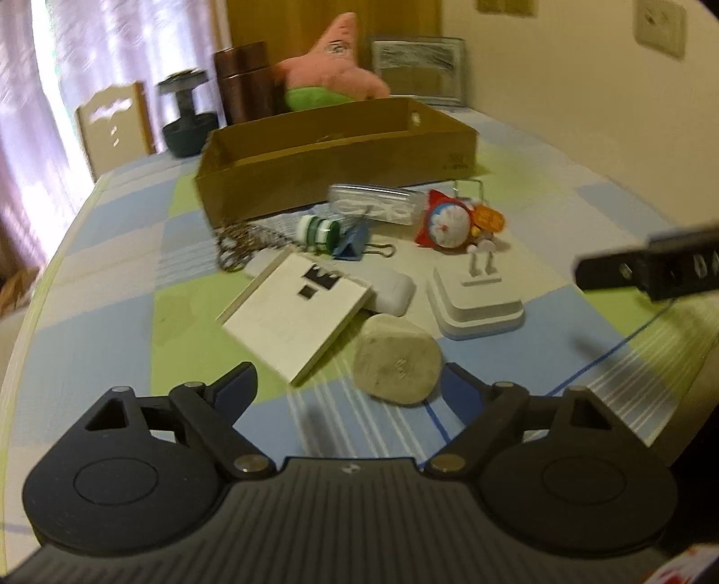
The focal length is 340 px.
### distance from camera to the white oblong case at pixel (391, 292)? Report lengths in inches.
The z-distance from the camera to the white oblong case at pixel (391, 292) is 9.7in.

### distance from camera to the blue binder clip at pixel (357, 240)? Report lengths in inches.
The z-distance from the camera to the blue binder clip at pixel (357, 240) is 11.6in.

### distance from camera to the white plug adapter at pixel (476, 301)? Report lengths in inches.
The z-distance from the camera to the white plug adapter at pixel (476, 301) is 8.4in.

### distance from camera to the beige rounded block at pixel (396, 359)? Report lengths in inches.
The z-distance from the camera to the beige rounded block at pixel (396, 359) is 7.1in.

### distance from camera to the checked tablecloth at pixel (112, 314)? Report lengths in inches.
The z-distance from the camera to the checked tablecloth at pixel (112, 314) is 10.3in.

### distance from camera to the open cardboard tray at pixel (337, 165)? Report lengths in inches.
The z-distance from the camera to the open cardboard tray at pixel (337, 165) is 13.7in.

